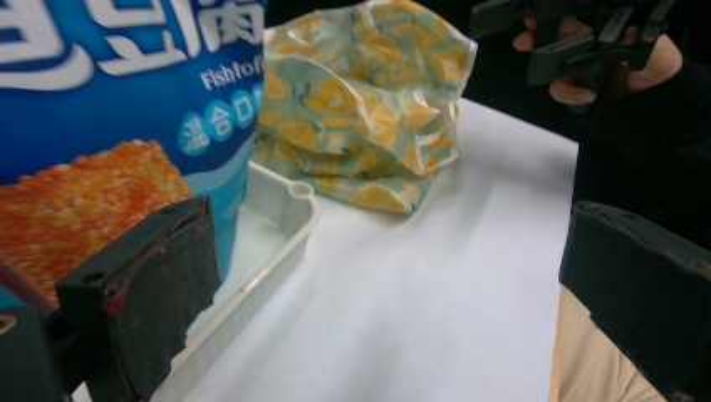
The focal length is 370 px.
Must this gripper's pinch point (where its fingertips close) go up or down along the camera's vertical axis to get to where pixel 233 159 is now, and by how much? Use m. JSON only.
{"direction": "up", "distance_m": 0.027}

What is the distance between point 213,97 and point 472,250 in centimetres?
21.2

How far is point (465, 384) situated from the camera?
194 millimetres

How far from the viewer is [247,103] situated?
0.542 ft

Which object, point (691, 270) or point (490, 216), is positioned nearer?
point (691, 270)

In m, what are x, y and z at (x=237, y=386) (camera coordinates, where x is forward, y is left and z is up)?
(0.169, 0.055, -0.086)

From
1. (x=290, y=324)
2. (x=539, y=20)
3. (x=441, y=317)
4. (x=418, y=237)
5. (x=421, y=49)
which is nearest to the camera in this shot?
(x=290, y=324)

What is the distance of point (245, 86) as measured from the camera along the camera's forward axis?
164mm

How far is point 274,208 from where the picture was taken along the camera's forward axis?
0.810ft

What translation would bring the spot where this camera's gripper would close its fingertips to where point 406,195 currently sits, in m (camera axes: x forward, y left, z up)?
(0.165, -0.029, 0.012)

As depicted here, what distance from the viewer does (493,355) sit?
0.21m

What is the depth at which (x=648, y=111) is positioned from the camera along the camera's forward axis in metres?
0.30

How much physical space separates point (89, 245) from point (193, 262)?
0.226ft

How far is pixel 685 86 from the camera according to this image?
28.3 cm

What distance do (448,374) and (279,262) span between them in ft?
0.36

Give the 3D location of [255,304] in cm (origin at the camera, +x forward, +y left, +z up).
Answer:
(19.1, 5.3, -5.4)

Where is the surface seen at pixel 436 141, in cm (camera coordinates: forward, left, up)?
(32.8, -7.3, 5.4)

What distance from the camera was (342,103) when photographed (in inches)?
9.74

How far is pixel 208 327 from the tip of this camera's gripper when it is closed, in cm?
9.7

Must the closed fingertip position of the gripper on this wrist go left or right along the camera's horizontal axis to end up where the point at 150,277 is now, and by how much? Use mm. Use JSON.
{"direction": "left", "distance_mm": 47}

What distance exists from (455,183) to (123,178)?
28.7cm

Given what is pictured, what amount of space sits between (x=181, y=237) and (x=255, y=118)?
0.11 meters

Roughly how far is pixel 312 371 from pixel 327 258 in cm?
7.7

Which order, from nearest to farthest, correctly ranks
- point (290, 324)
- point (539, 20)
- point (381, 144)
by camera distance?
point (290, 324) < point (381, 144) < point (539, 20)

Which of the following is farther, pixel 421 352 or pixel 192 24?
pixel 421 352

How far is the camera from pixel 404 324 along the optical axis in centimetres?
21.5

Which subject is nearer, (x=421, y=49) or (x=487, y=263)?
(x=487, y=263)
